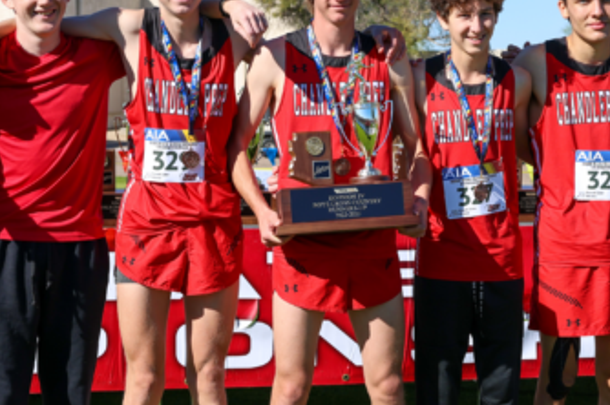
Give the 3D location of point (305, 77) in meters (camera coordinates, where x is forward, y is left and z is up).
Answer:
(3.36, 0.00, 0.39)

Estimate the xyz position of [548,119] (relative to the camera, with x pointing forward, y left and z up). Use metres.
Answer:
(3.61, -0.82, 0.28)

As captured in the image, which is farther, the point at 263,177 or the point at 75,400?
the point at 263,177

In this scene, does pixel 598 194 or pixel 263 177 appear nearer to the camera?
pixel 598 194

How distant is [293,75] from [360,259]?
0.62 meters

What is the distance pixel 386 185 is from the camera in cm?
324

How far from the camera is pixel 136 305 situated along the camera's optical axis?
331 centimetres

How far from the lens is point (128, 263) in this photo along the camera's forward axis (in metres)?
3.29

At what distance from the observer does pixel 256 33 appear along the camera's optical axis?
10.7ft

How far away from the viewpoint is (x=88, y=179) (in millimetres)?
3303

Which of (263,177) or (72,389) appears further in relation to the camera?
(263,177)

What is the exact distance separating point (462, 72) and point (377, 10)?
40367 millimetres

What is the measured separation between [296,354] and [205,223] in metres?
0.52

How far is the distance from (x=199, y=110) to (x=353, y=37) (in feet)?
1.80

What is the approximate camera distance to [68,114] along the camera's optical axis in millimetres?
3247

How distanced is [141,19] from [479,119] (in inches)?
44.7

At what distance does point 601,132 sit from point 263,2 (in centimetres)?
3896

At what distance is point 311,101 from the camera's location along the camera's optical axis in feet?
11.0

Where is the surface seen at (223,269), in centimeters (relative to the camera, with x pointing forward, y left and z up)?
(333, 26, -21)

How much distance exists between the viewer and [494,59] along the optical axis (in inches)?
141

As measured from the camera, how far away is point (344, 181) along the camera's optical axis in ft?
11.0
